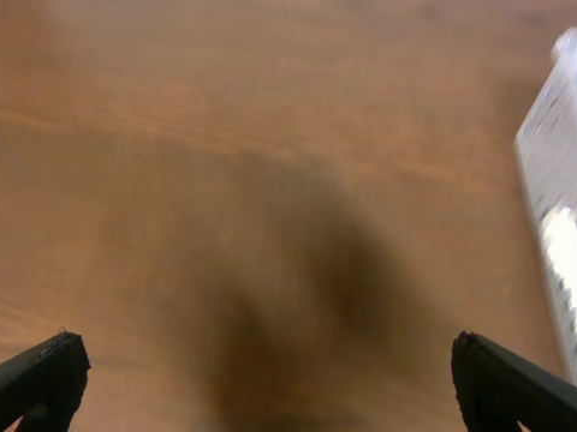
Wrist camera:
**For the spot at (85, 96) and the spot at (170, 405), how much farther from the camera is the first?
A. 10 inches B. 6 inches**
B. 6 inches

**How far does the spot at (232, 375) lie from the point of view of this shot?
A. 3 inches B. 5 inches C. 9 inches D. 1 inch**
C. 9 inches

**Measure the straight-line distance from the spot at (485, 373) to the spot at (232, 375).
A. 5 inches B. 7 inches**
B. 7 inches

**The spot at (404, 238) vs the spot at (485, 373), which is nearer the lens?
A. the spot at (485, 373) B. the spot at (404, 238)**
A. the spot at (485, 373)

